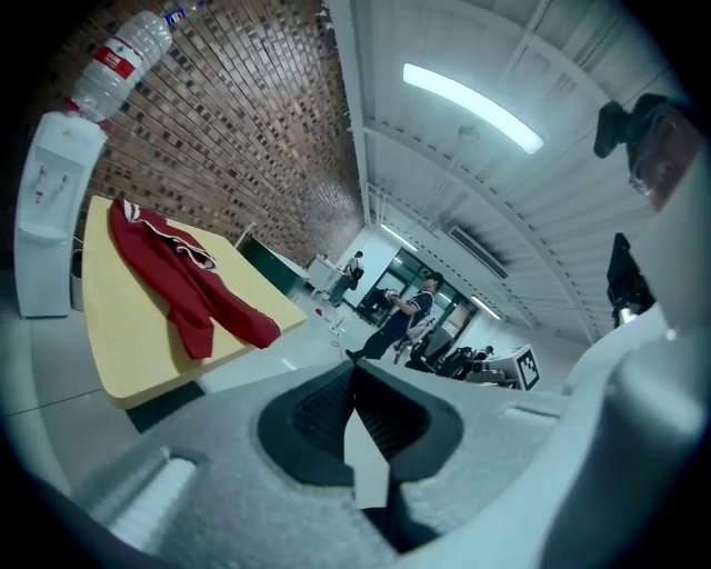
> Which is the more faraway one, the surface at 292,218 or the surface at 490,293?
surface at 490,293
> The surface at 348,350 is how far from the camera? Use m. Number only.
2.31
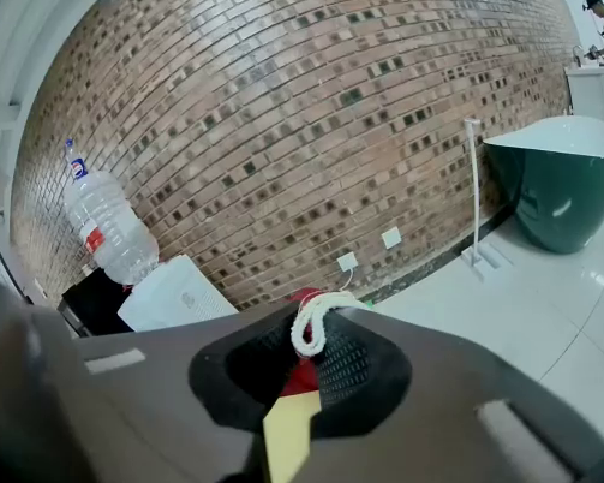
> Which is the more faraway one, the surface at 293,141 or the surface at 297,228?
surface at 297,228
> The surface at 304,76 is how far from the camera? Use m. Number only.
0.51
